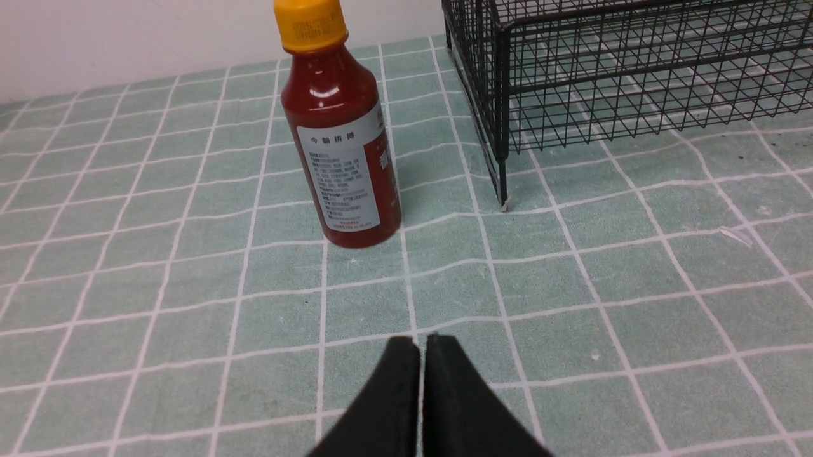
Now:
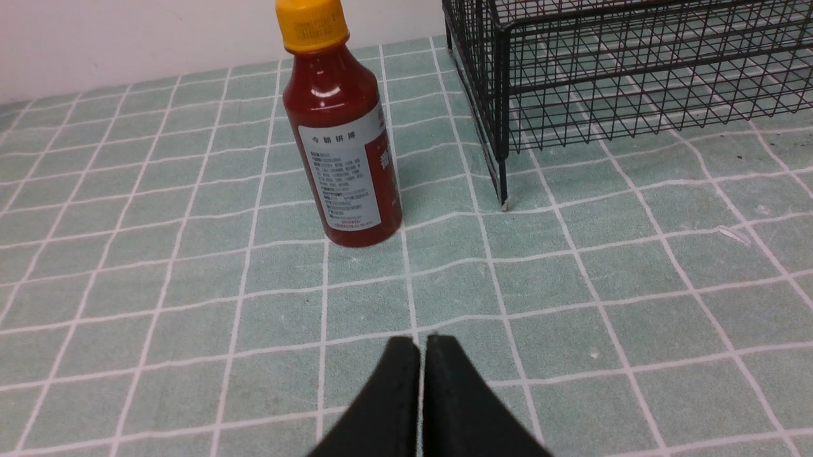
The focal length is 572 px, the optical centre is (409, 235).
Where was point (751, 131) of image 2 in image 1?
[752, 131]
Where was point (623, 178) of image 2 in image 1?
[624, 178]
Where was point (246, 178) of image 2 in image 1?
[244, 179]
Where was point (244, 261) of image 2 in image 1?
[242, 262]
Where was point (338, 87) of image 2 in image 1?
[337, 87]
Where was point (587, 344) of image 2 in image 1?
[588, 346]
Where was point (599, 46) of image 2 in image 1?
[600, 45]
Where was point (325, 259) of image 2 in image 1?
[324, 260]
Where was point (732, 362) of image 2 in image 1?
[734, 364]
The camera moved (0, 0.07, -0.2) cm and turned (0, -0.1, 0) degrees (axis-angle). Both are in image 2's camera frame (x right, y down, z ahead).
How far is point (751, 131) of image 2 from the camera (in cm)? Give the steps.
In image 1: (752, 131)
Lens distortion: small
Corrected for the turn = (752, 131) rotated by (0, 0.1, 0) degrees = (753, 131)
Parallax in x = 753 - 751 = 2 px, too small to triangulate
Depth by eye ≈ 38.1 cm
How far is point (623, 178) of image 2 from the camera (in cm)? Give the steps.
In image 1: (624, 178)
Lens distortion: small
Corrected for the turn = (624, 178) rotated by (0, 0.1, 0) degrees = (625, 178)
Parallax in x = 625 - 623 = 2 px, too small to triangulate
Depth by eye ≈ 36.1 cm
